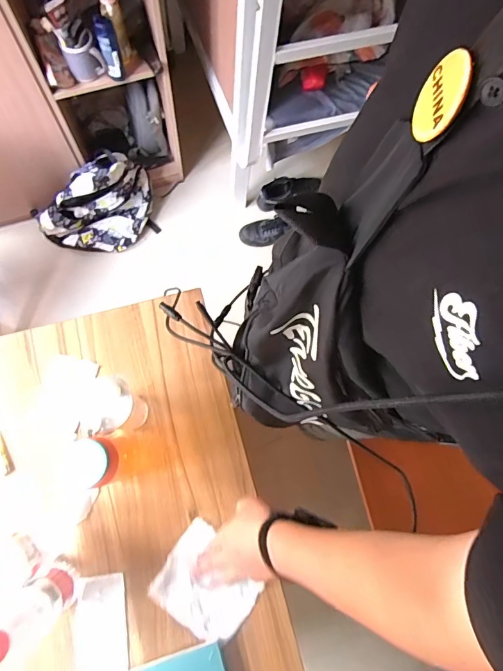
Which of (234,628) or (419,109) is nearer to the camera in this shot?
(419,109)

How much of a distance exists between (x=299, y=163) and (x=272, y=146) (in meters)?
0.444

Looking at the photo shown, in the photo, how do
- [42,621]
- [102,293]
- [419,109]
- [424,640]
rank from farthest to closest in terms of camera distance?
[102,293]
[42,621]
[424,640]
[419,109]

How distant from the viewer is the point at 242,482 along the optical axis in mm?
719

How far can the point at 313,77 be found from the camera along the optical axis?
1264 mm

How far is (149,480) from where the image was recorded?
0.715 m

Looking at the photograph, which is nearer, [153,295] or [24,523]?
[24,523]

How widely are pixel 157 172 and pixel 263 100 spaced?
757 mm

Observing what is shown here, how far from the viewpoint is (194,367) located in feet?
2.495

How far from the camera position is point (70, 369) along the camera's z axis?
2.423 feet

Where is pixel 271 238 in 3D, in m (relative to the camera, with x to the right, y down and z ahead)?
(0.072, -0.378, 1.605)

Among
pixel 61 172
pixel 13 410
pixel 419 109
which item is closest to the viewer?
pixel 419 109

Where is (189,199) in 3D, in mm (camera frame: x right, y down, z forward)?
(-258, -563, 1677)

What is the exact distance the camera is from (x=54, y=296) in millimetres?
1607

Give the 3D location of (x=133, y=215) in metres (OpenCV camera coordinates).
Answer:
(-0.464, -0.468, 1.583)

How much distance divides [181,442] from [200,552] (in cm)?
16.7

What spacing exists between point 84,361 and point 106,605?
0.381 metres

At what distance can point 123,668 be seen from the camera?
639mm

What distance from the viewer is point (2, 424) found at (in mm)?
723

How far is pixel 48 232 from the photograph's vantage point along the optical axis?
151.3 cm

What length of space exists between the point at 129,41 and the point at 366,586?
1.446m

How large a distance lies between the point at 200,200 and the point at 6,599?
1415mm

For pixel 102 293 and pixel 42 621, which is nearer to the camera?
pixel 42 621
